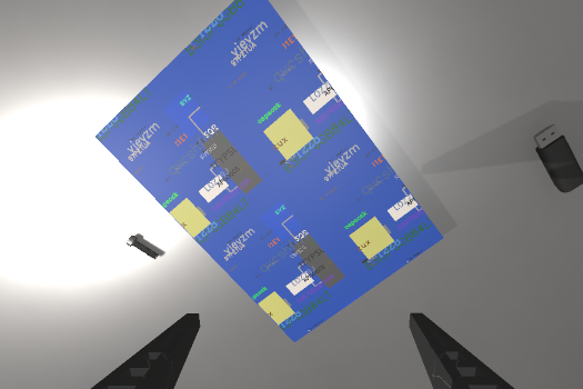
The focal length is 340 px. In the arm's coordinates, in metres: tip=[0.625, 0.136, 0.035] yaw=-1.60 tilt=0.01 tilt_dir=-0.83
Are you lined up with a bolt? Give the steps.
Bolt: pixel (141, 247)
Going straight down, the gripper lands at: (306, 220)
Error right in the image ≈ -0.117 m
Error up in the image ≈ -0.023 m
Image right, in the arm's axes = (cos(yaw), sin(yaw)) = (cos(-1.60), sin(-1.60)) = (-0.029, -1.000)
Image up, in the arm's axes = (-sin(yaw), cos(yaw)) = (1.000, -0.029)
Move = error right × image right + error up × image up = -0.117 × (-0.029, -1.000) + (-0.023) × (1.000, -0.029) = (-0.020, 0.118) m
Target = tip + move = (0.625, 0.136) + (-0.020, 0.118) = (0.605, 0.254) m
Distance to move = √((-0.020)² + 0.118²) = 0.120 m
Lined up (within 0.02 m)? 0.120 ≥ 0.02, so no
